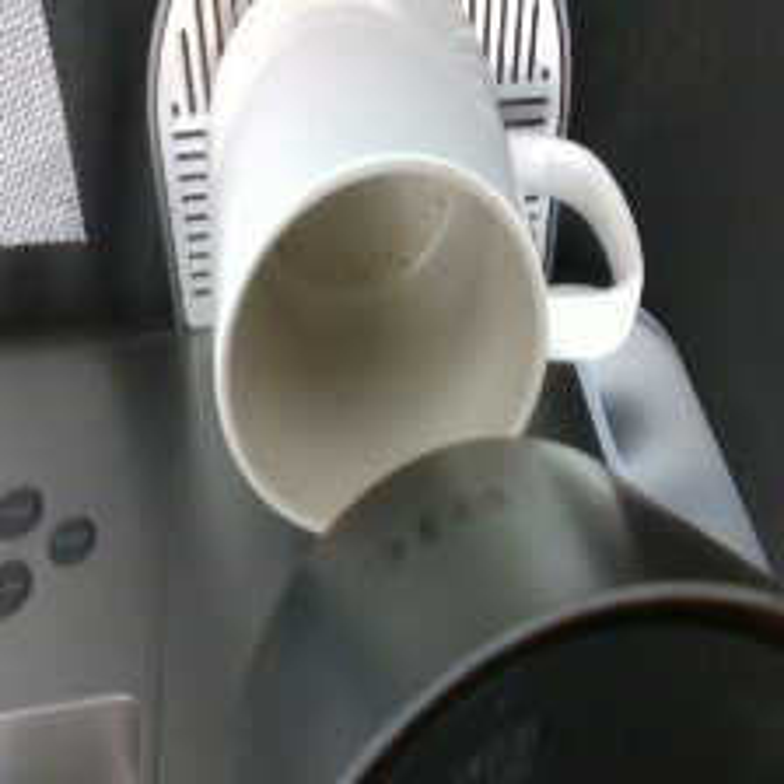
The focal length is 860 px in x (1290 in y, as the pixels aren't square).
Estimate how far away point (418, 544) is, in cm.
12.1
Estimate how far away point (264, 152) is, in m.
0.237
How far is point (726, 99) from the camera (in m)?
0.351
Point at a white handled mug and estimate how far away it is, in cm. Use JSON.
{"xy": [386, 299], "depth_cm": 32.5}
